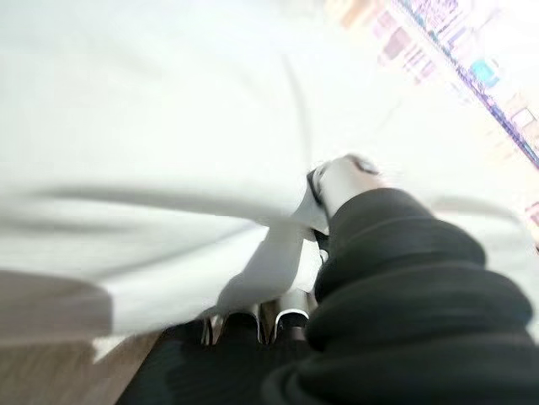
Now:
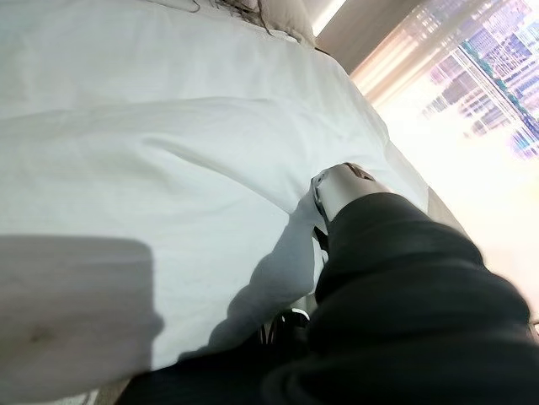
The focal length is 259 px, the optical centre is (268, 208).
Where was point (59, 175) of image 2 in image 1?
out of view
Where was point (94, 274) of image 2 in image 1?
out of view
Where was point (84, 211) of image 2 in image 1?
out of view
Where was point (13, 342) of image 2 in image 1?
out of view
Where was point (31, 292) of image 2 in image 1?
out of view
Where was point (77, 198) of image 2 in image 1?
out of view
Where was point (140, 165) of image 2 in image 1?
out of view
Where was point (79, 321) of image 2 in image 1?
out of view
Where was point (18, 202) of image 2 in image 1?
out of view
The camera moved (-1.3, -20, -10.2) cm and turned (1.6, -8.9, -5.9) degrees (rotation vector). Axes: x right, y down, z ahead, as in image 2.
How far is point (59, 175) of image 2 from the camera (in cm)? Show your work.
Match in image 1: out of view, so can't triangulate
Estimated depth ≈ 23.2 cm
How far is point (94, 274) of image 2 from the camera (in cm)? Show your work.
Match in image 1: out of view, so can't triangulate
Estimated depth ≈ 20.8 cm
